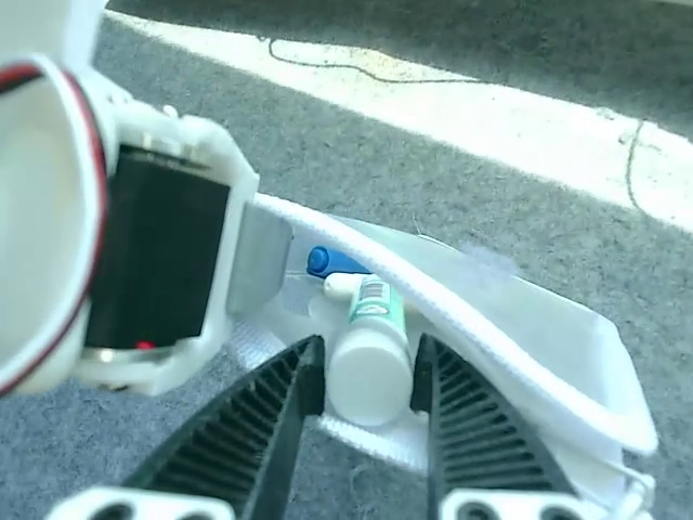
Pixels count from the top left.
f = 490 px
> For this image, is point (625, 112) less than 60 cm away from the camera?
yes
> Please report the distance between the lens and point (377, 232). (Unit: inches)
approx. 13.3 in
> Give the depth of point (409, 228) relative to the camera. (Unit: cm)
approx. 33.4 cm
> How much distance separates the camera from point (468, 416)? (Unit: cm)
approx. 9.8 cm
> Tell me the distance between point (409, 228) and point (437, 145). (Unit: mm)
approx. 69 mm
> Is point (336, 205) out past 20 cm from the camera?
yes
